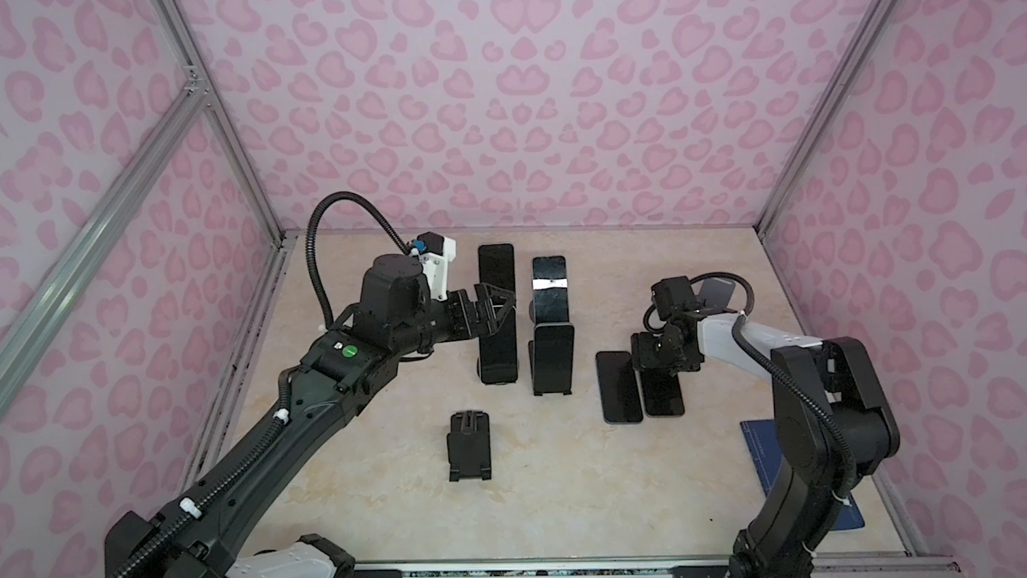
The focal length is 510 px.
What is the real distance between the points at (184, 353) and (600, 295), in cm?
82.1
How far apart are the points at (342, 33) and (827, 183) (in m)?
1.00
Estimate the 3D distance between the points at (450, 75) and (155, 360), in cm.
71.9
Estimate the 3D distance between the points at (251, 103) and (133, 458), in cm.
65.8
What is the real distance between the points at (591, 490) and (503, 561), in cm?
18.0
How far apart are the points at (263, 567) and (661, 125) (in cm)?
100.1
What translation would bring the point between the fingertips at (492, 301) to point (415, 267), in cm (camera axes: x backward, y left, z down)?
16.6, 8.7, -4.7
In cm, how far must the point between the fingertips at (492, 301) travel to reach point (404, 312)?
19.4
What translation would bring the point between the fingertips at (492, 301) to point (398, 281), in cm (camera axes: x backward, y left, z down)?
18.9, 10.1, -3.1
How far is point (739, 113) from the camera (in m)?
1.04
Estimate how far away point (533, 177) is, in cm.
115.7
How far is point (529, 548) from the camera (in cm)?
79.4
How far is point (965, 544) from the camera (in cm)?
76.6
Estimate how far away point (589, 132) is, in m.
1.07
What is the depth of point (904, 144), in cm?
86.1
